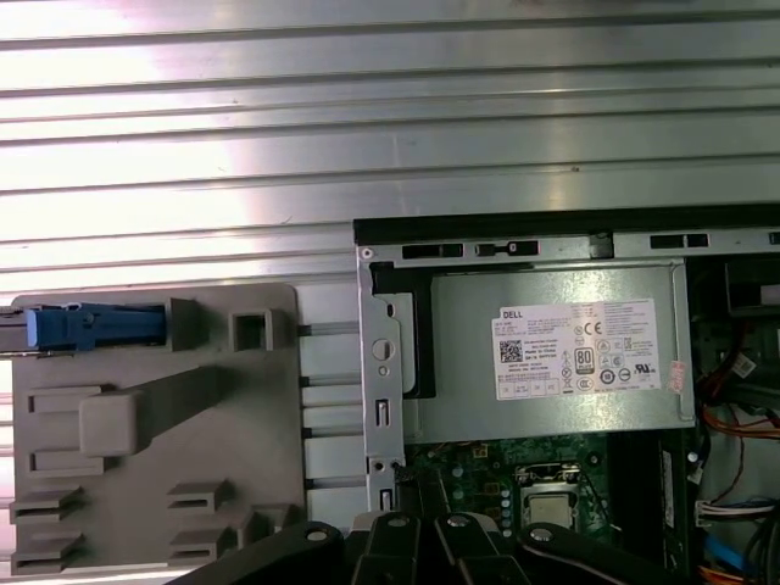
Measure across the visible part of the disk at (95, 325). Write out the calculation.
Physical size ≈ 2.4 cm
Edge pixels: (94, 304), (97, 348)
Apparent size = √((97 − 94)² + (348 − 304)²) = 44 px
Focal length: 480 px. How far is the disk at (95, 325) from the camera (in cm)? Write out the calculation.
Depth = focal length × physical size / apparent size = 480 × 2.4 / 44 = 26.2 cm
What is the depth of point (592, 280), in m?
0.222
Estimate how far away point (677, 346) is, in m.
0.222
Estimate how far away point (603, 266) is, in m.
0.220
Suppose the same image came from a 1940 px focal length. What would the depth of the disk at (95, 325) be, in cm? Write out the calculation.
Depth = focal length × physical size / apparent size = 1940 × 2.4 / 44 = 105.8 cm
